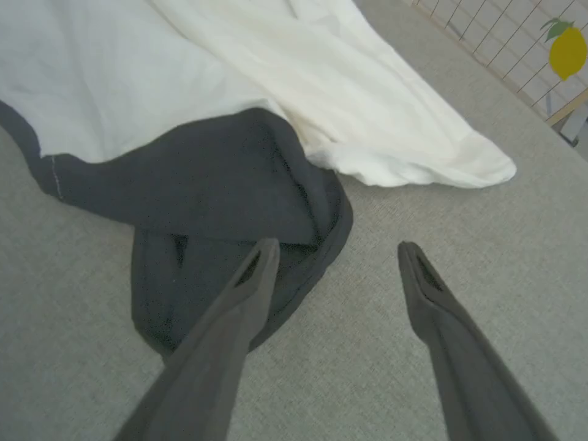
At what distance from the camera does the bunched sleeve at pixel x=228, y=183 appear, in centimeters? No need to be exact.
Around 21 centimeters.
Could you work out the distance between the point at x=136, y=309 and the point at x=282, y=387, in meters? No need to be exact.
Around 0.10 meters.
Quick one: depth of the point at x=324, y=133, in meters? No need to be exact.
Around 0.23 meters.
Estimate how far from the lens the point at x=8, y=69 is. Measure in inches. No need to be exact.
Around 9 inches.
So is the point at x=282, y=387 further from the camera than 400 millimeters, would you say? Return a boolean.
False
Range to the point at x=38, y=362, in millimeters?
Around 176 millimeters.
